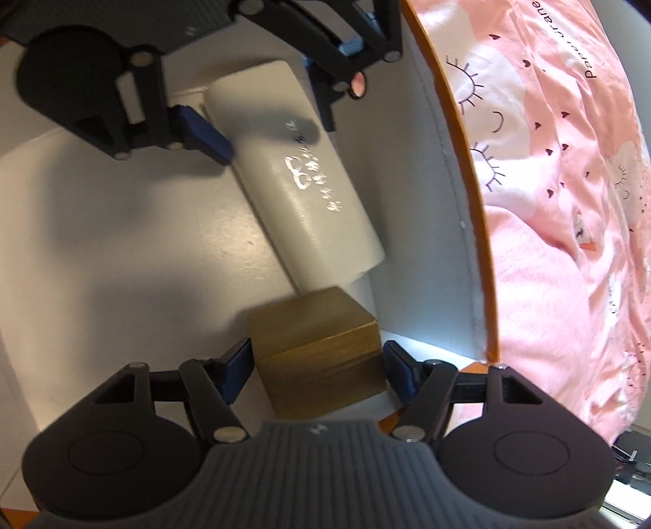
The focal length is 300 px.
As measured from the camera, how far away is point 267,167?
171mm

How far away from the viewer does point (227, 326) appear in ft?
0.622

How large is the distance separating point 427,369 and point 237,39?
189 mm

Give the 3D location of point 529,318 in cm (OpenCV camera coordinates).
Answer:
(17.3, 3.7, 21.0)

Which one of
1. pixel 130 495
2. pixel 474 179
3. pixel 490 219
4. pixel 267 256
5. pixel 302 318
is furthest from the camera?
pixel 490 219

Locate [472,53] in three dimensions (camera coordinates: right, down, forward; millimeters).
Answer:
(145, -211, 209)

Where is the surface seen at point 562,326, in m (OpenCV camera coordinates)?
(0.220, 0.049, 0.212)

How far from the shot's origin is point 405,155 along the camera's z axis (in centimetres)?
15.3

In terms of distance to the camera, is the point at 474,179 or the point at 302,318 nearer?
the point at 474,179

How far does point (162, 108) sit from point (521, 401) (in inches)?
6.07

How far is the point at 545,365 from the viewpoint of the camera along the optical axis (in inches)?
8.15

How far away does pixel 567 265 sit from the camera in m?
0.248

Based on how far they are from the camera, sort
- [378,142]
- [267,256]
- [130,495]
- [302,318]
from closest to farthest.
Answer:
[130,495]
[302,318]
[378,142]
[267,256]

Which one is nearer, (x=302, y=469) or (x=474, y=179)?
(x=302, y=469)

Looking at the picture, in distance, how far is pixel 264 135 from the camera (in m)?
0.167

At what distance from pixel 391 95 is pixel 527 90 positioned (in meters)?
0.216

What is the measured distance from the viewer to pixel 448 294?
0.504 feet

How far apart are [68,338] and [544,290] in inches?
14.75

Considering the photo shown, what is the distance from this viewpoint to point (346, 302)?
0.151m

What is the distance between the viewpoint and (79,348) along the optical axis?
15.1 centimetres

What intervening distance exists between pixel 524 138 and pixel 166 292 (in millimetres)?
354

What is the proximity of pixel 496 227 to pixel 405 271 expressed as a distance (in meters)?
0.120

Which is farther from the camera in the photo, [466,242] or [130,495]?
[466,242]
